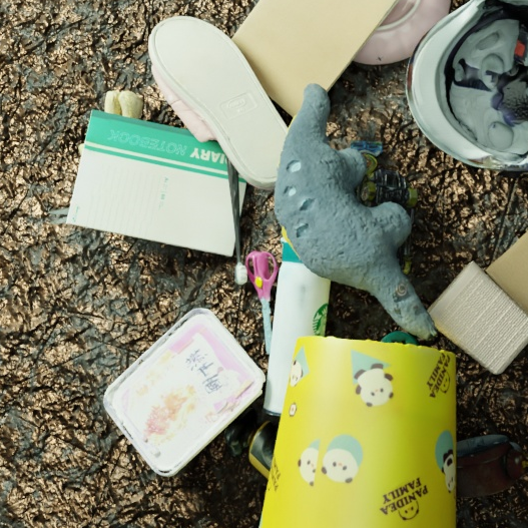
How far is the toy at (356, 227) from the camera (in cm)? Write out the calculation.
Edges: (289, 125), (432, 337)
Real size across the view ~ 30.1 cm
Apparent size = sqrt((432 - 289)**2 + (337 - 125)**2) = 256 px
Focal length ~ 920 px
Depth = focal length * real size / apparent size = 920 * 30.1 / 256 = 108.2 cm
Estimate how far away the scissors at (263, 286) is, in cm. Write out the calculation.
Edges: (248, 254), (268, 354)
Real size across the view ~ 12.8 cm
Apparent size = sqrt((268 - 248)**2 + (354 - 254)**2) = 102 px
Depth = focal length * real size / apparent size = 920 * 12.8 / 102 = 115.5 cm
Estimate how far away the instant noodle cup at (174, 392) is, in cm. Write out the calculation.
Edges: (130, 441), (237, 341)
Real size across the view ~ 18.0 cm
Apparent size = sqrt((237 - 130)**2 + (441 - 341)**2) = 146 px
Depth = focal length * real size / apparent size = 920 * 18.0 / 146 = 113.4 cm
